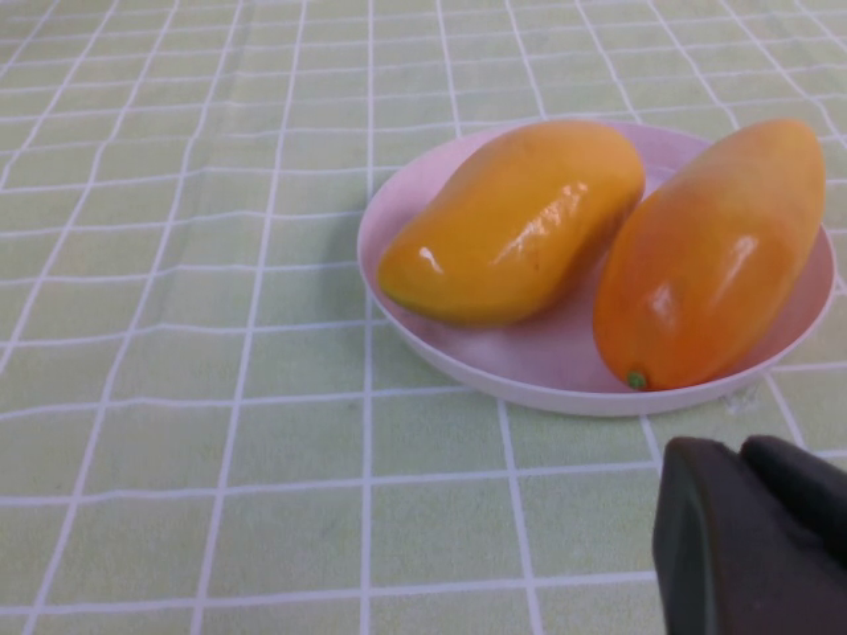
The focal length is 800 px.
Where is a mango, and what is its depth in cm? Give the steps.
Location: (531, 212)
Edge pixels: (456, 171), (577, 282)
Size in the image = √((577 - 456)² + (282 - 171)²) = 164 px
Physical size ≈ 6.2 cm
Distance = focal length · physical size / size in the image = 800 · 6.2 / 164 = 30.2 cm
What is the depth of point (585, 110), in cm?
42.9
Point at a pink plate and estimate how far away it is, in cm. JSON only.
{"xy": [543, 364], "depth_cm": 28.9}
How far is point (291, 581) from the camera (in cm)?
23.3
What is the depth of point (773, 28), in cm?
48.8
